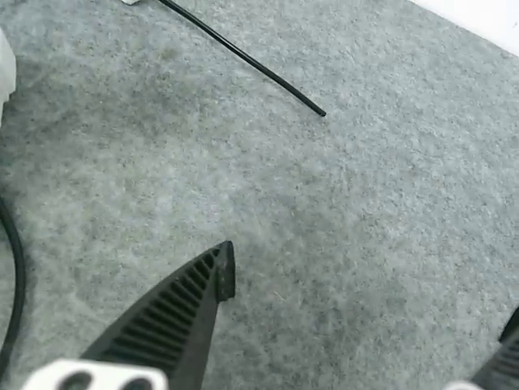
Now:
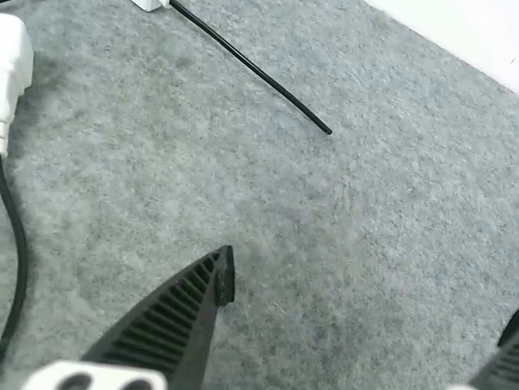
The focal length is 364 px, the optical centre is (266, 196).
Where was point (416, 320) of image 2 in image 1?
[419, 298]
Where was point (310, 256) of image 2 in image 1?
[308, 242]
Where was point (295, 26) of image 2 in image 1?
[284, 6]
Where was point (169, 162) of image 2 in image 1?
[160, 157]
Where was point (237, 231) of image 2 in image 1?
[232, 222]
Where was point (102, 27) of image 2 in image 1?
[84, 24]
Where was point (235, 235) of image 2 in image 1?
[230, 226]
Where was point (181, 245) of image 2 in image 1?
[176, 240]
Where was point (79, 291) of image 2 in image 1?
[78, 292]
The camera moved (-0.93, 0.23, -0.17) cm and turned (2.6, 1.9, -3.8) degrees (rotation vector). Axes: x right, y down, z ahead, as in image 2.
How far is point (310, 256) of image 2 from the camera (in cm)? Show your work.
Same point in image 1: (308, 242)
Lens distortion: small
Without the rotation = (308, 242) rotated by (-2.6, -1.9, 3.8) degrees = (292, 261)
Parallax in x = 292 − 310 = -18 px
Pixels from centre = 292 − 266 = 26 px
Depth = (focal length × move right − pixels from centre × move ahead) ÷ parallax = (364 × (-0.93) − 26 × (-0.17)) ÷ (-18) = (-338.52 − (-4.42)) ÷ (-18) = -334.1 ÷ (-18) = 18.6 cm
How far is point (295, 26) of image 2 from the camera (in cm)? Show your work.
Same point in image 1: (284, 6)
Lens distortion: small
Without the rotation = (284, 6) rotated by (-2.6, -1.9, 3.8) degrees = (283, 28)
Parallax in x = 283 − 295 = -12 px
Pixels from centre = 283 − 266 = 17 px
Depth = (focal length × move right − pixels from centre × move ahead) ÷ parallax = (364 × (-0.93) − 17 × (-0.17)) ÷ (-12) = (-338.52 − (-2.89)) ÷ (-12) = -335.63 ÷ (-12) = 28.0 cm
